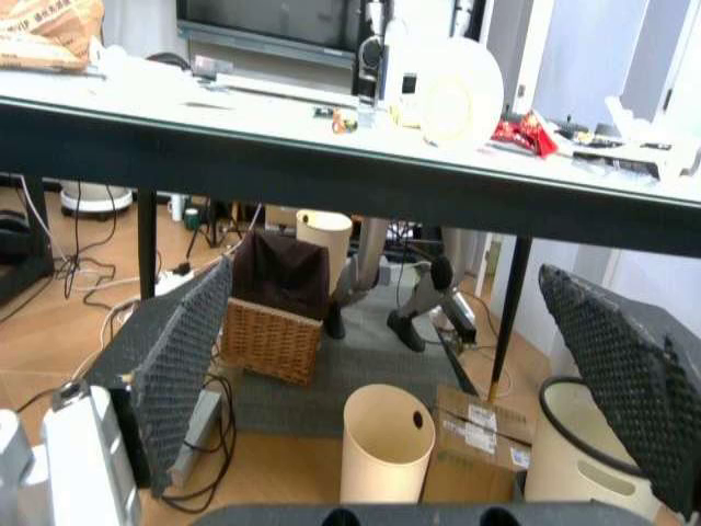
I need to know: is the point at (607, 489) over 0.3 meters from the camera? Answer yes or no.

yes

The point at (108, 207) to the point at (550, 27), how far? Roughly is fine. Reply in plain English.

approx 2.6 meters

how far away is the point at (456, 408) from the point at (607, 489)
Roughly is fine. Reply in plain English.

0.4 meters

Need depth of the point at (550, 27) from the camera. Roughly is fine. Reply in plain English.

Maybe 1.6 meters.

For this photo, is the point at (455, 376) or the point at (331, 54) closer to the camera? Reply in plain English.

Going with the point at (455, 376).

